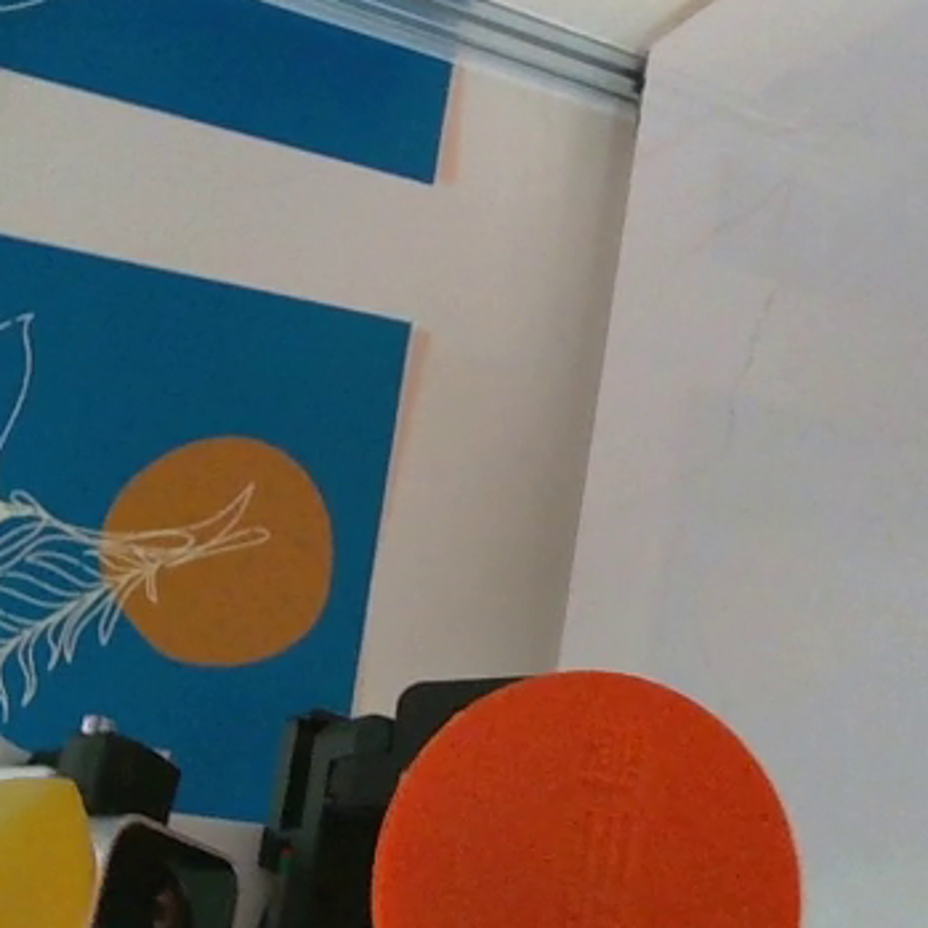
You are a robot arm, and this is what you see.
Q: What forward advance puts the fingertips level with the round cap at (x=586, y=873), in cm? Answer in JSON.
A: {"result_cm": 2.2}
